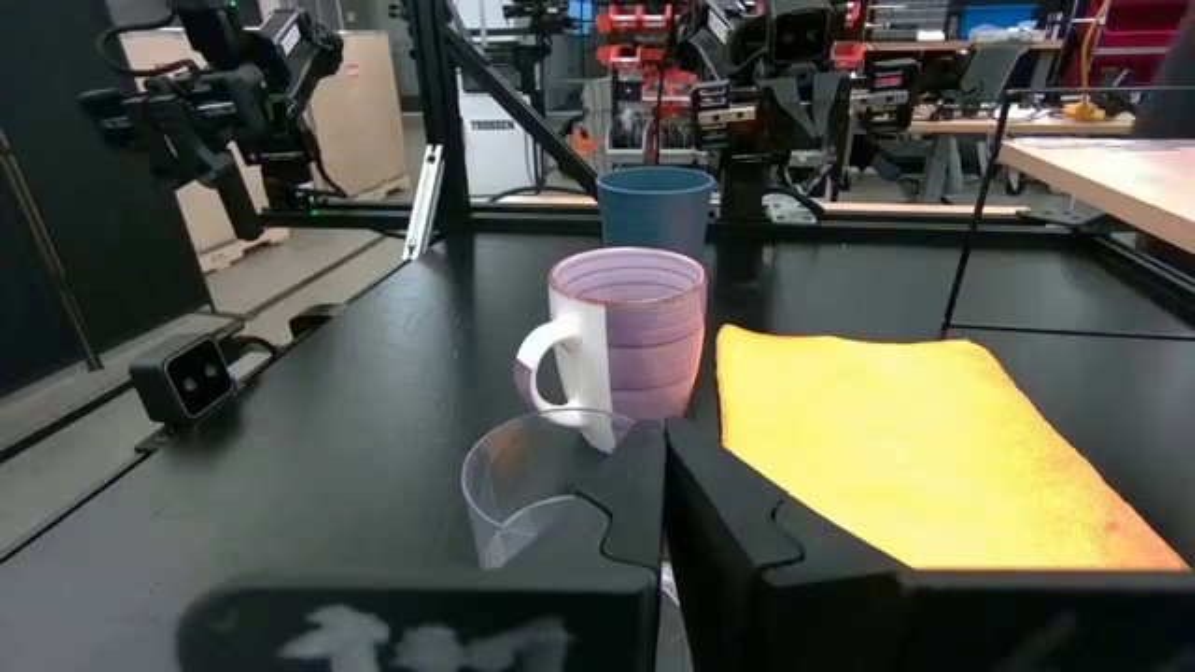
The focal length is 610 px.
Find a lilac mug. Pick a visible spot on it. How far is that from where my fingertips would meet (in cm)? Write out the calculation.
Where the fingertips would meet: at (659, 444), depth ≈ 10.9 cm
Lilac mug: at (624, 333), depth ≈ 30.0 cm
Ahead = object depth - fingertip depth = 30.0 - 10.9 = 19.1 cm
Right of the fingertips ≈ 0.2 cm
Down from the fingertips ≈ -2.2 cm
Straight-line distance = √(ahead² + right² + down²) = √(19.1² + 0.2² + (-2.2)²) = 19.2 cm
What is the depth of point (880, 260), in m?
0.634
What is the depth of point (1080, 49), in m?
3.548
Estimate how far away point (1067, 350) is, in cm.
45.1
